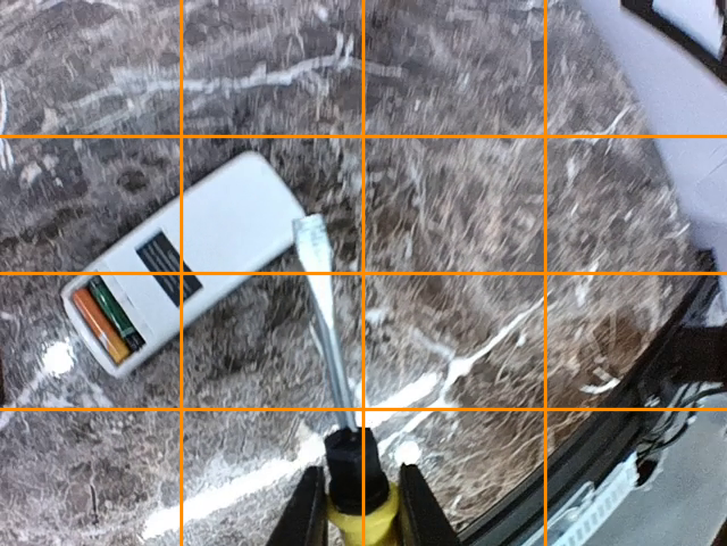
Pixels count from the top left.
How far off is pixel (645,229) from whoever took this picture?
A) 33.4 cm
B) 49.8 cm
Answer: A
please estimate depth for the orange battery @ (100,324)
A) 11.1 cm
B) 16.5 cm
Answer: B
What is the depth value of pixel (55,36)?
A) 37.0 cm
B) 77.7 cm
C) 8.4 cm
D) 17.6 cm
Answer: D
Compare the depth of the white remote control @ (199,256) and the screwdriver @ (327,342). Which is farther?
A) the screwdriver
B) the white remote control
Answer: B
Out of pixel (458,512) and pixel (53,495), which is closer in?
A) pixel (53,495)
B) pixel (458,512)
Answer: A
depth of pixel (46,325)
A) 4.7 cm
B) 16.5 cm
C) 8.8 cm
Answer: B
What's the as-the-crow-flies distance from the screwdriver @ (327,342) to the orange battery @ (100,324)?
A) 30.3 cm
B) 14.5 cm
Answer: B
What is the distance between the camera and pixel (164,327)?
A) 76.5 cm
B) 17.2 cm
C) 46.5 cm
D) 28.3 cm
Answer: B
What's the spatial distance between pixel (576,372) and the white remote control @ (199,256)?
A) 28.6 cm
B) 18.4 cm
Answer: A
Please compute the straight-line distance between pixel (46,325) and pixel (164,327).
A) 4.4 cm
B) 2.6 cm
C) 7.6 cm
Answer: C
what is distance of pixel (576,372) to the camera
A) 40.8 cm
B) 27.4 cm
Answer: B
